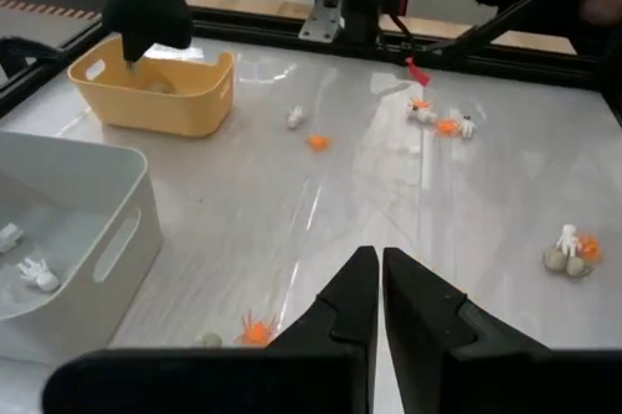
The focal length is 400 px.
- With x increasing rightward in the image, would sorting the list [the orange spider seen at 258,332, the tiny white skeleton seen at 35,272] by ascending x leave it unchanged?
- no
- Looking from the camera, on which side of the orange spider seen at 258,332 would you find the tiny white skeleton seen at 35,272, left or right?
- left
